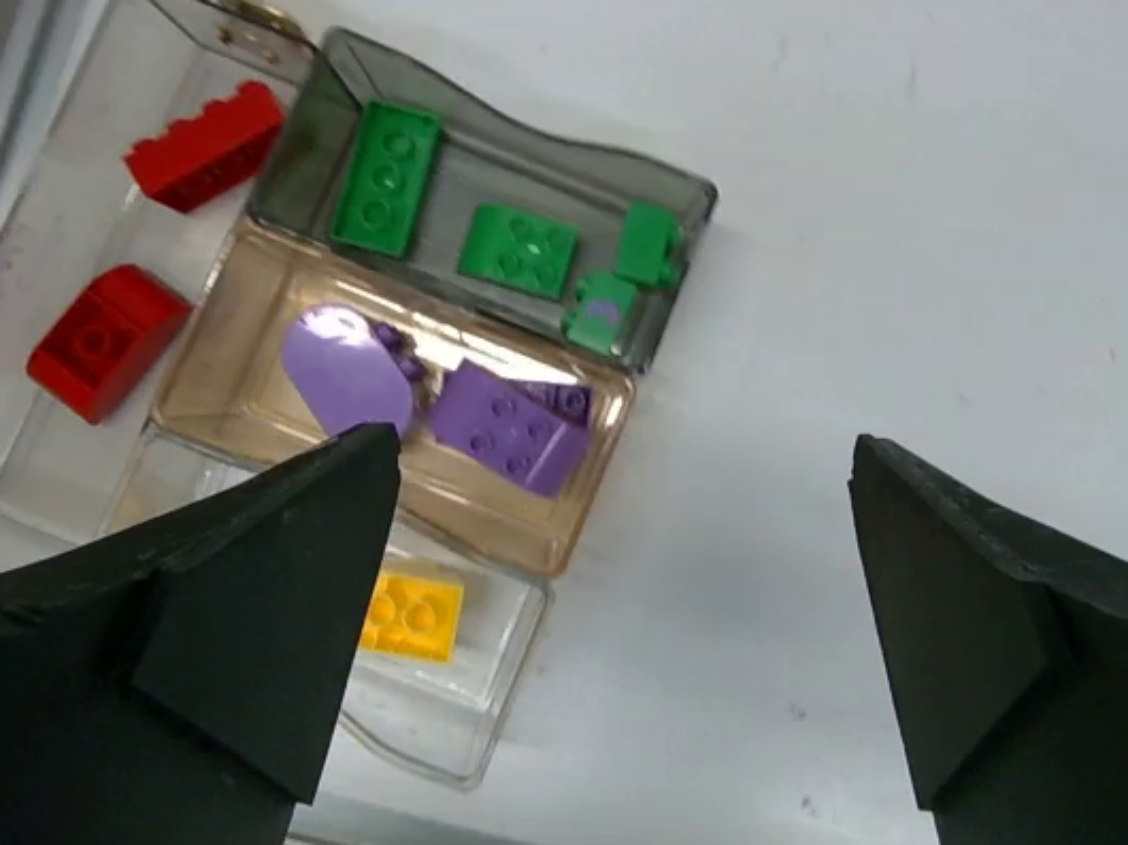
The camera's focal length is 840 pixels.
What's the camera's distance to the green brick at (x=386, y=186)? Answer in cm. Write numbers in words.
thirty-six centimetres
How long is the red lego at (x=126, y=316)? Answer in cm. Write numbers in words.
six centimetres
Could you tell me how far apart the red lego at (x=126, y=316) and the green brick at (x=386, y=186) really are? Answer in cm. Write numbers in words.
twelve centimetres
